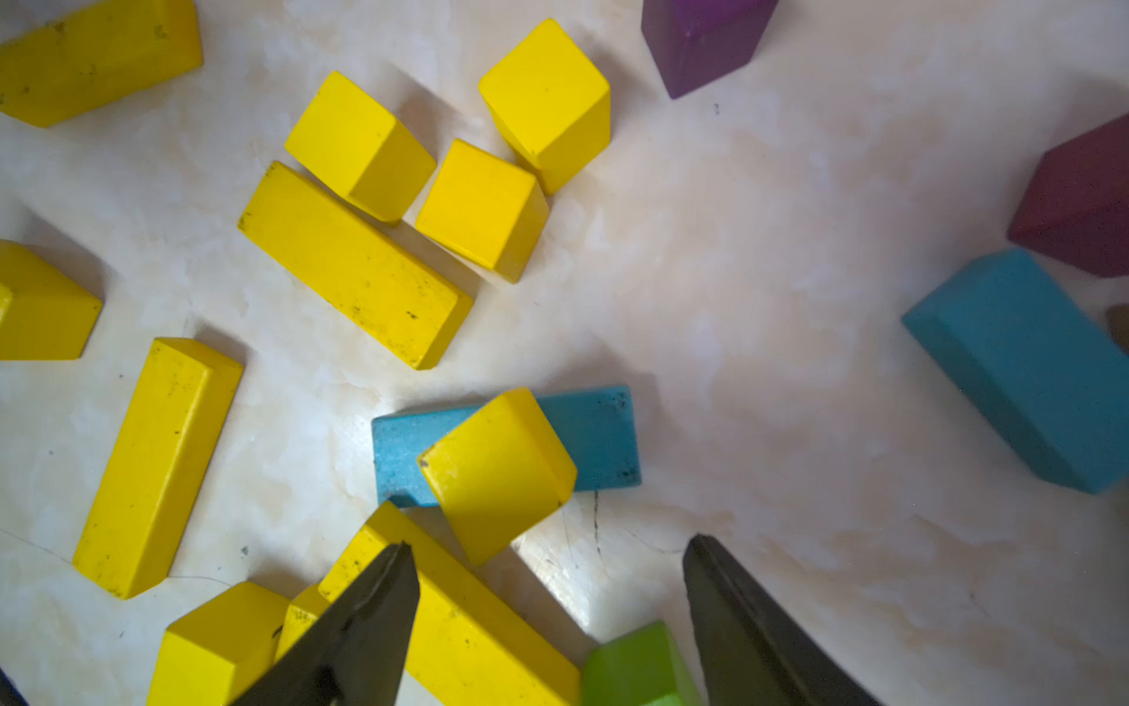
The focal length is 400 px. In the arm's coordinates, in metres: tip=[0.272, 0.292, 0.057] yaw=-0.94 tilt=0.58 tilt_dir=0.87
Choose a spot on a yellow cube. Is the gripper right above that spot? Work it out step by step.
Yellow cube: pixel (497, 463)
Going straight down, the gripper lands at: (572, 505)
Error right in the image: about -0.015 m
Error up in the image: about 0.021 m
Image right, in the arm's axes = (cos(yaw), sin(yaw)) = (cos(-0.94), sin(-0.94)) = (0.590, -0.808)
Image up, in the arm's axes = (-sin(yaw), cos(yaw)) = (0.808, 0.590)
Move = error right * image right + error up * image up = -0.015 * (0.590, -0.808) + 0.021 * (0.808, 0.590) = (0.008, 0.025) m
New position = tip + move = (0.272, 0.292) + (0.008, 0.025) = (0.280, 0.317) m
Length of the move = sqrt(0.008^2 + 0.025^2) = 0.026 m
Lined up (within 0.02 m)? 0.026 >= 0.02, so no
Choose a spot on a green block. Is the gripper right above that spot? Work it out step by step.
Green block: pixel (634, 667)
Going straight down, the gripper lands at: (572, 505)
Error right in the image: about 0.021 m
Error up in the image: about -0.040 m
Image right, in the arm's axes = (cos(yaw), sin(yaw)) = (cos(-0.94), sin(-0.94)) = (0.590, -0.808)
Image up, in the arm's axes = (-sin(yaw), cos(yaw)) = (0.808, 0.590)
Move = error right * image right + error up * image up = 0.021 * (0.590, -0.808) + (-0.040) * (0.808, 0.590) = (-0.020, -0.041) m
New position = tip + move = (0.272, 0.292) + (-0.020, -0.041) = (0.252, 0.251) m
Length of the move = sqrt((-0.020)^2 + (-0.041)^2) = 0.046 m
Lined up (within 0.02 m)? 0.046 >= 0.02, so no
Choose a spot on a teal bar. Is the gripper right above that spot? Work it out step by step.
Teal bar: pixel (600, 429)
Going straight down, the gripper lands at: (572, 505)
Error right in the image: about 0.010 m
Error up in the image: about 0.027 m
Image right, in the arm's axes = (cos(yaw), sin(yaw)) = (cos(-0.94), sin(-0.94)) = (0.590, -0.808)
Image up, in the arm's axes = (-sin(yaw), cos(yaw)) = (0.808, 0.590)
Move = error right * image right + error up * image up = 0.010 * (0.590, -0.808) + 0.027 * (0.808, 0.590) = (0.028, 0.008) m
New position = tip + move = (0.272, 0.292) + (0.028, 0.008) = (0.300, 0.300) m
Length of the move = sqrt(0.028^2 + 0.008^2) = 0.029 m
Lined up (within 0.02 m)? 0.029 >= 0.02, so no
